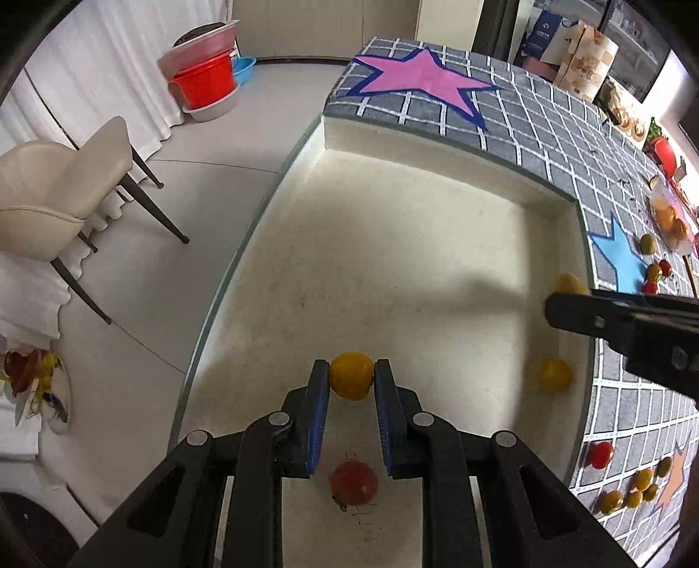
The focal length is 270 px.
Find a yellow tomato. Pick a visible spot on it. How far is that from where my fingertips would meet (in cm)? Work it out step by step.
Where the fingertips would meet: pixel (351, 368), depth ≈ 13.1 cm
Yellow tomato: pixel (352, 375), depth ≈ 11.3 cm
Forward = object depth - fingertip depth = 11.3 - 13.1 = -1.8 cm
Right of the fingertips ≈ 0.0 cm
Down from the fingertips ≈ -0.2 cm
Straight-line distance = √(forward² + right² + down²) = √((-1.8)² + 0.0² + (-0.2)²) = 1.8 cm
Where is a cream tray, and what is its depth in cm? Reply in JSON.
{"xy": [393, 245], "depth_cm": 16.2}
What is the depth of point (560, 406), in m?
0.121
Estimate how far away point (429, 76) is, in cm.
24.8
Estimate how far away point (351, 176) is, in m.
0.181
